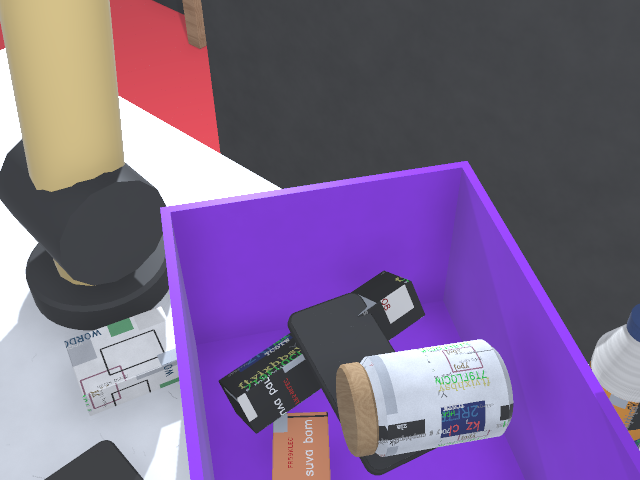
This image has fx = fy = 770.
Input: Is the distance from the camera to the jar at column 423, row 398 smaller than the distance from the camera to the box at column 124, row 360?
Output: Yep.
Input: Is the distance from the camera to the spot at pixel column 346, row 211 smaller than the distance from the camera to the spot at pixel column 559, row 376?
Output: Nope.
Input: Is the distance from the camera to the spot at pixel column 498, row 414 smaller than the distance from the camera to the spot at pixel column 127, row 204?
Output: Yep.
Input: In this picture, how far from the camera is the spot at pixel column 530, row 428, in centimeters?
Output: 59.5 centimetres.
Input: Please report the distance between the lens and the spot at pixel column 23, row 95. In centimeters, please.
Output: 61.8 centimetres.
